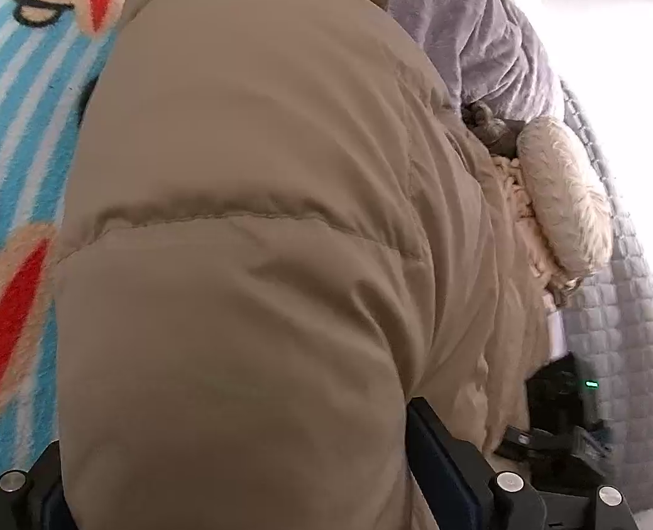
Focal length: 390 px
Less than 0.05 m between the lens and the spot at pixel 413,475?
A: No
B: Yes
A: No
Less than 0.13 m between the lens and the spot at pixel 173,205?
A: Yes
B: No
A: Yes
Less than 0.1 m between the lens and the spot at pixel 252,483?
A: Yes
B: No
A: Yes
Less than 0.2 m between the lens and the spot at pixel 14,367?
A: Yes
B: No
A: Yes
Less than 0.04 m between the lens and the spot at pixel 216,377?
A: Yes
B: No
B: No
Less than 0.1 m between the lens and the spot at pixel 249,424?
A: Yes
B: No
A: Yes
